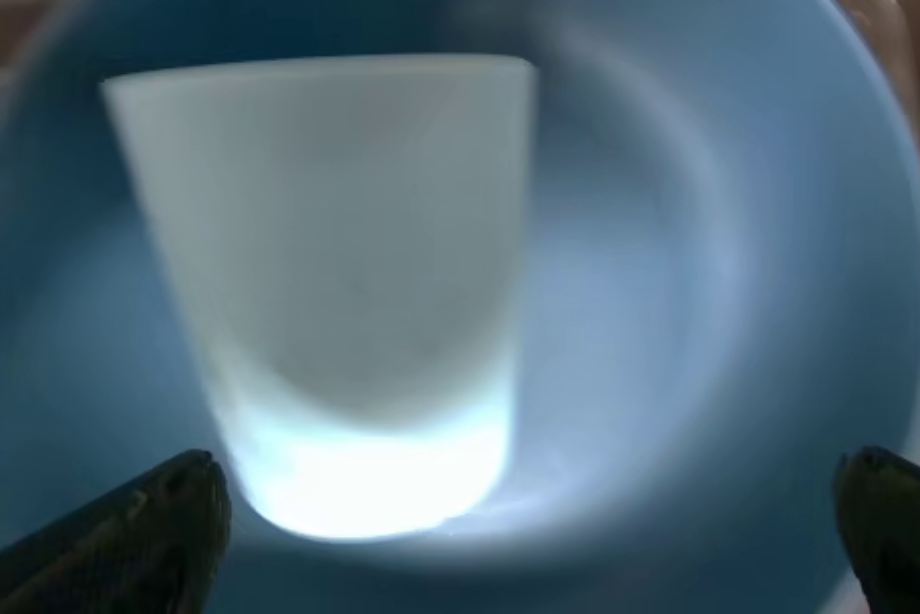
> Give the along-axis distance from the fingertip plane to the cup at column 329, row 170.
1.0 inches
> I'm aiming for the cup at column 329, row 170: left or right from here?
left
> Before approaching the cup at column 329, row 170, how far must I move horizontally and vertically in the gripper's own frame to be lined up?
left by 1.2 inches / up by 1.5 inches
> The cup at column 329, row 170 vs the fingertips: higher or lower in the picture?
higher
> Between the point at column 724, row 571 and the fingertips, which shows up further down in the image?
the point at column 724, row 571
